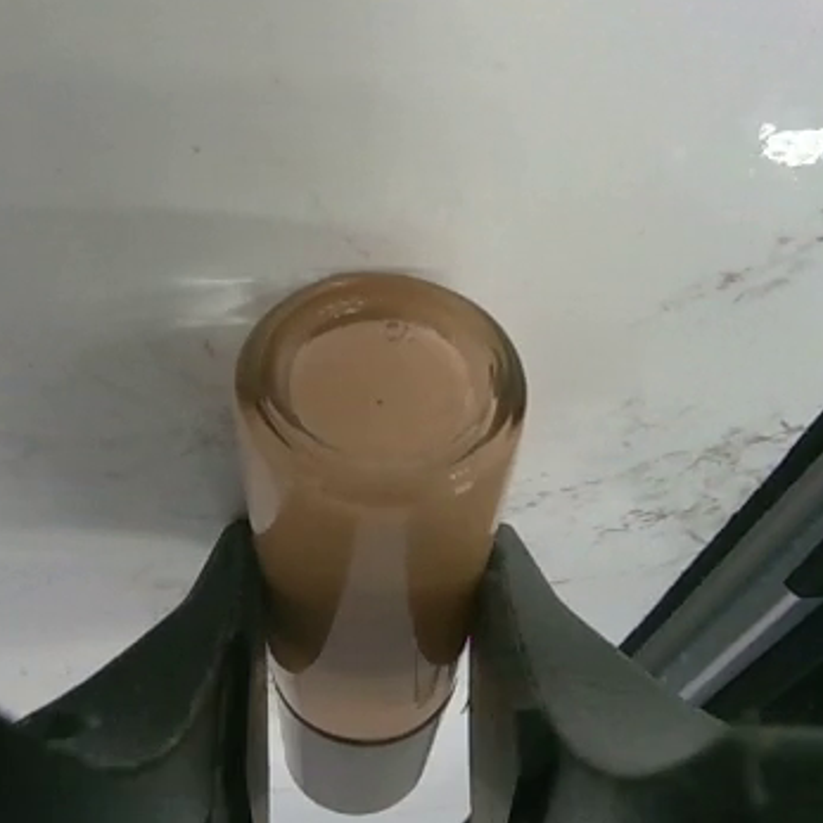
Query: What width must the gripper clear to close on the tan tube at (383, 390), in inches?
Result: 1.1 inches
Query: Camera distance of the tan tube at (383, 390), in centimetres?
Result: 9.9 centimetres
